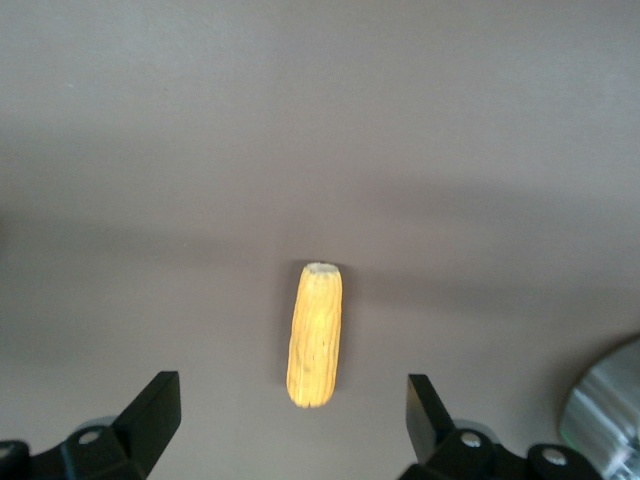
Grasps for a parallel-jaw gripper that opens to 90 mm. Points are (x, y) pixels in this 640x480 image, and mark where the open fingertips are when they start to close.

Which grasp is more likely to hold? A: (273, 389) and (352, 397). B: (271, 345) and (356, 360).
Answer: B

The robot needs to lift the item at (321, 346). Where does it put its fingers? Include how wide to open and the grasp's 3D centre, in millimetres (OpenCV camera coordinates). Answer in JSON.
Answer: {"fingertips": [[282, 328], [349, 334]], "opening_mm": 69, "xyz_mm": [-7, 91, 394]}

